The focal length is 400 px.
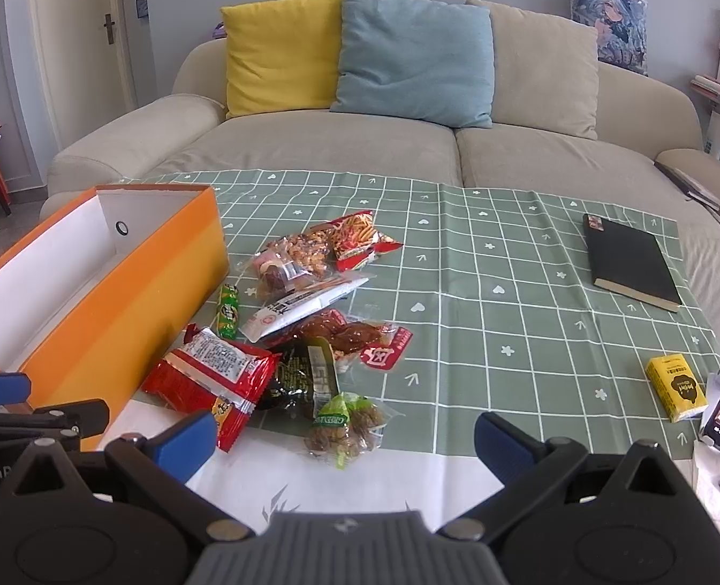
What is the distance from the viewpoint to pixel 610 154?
888 millimetres

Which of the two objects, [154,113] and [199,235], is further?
[154,113]

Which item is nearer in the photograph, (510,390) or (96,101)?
(510,390)

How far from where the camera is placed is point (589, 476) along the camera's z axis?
7.4 centimetres

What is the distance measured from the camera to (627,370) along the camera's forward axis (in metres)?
0.353

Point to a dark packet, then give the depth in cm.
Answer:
[300, 382], 32.7 cm

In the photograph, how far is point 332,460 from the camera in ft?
0.949

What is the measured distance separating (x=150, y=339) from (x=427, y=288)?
0.303 m

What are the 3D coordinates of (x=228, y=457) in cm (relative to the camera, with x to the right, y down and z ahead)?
(-10.5, 13.0, 28.8)

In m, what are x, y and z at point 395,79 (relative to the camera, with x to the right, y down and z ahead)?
(0.098, -0.579, 0.978)

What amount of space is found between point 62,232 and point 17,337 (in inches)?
5.89

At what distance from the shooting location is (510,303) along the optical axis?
0.436 metres

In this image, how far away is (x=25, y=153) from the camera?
166.6cm

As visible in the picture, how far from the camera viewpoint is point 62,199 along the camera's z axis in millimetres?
790

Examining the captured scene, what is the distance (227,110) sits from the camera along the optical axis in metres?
1.231

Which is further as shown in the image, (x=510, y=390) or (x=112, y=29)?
(x=112, y=29)

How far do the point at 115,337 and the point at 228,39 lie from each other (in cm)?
116.8

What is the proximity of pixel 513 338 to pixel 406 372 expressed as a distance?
0.125 metres

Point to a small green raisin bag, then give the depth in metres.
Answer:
(345, 430), 0.269 metres
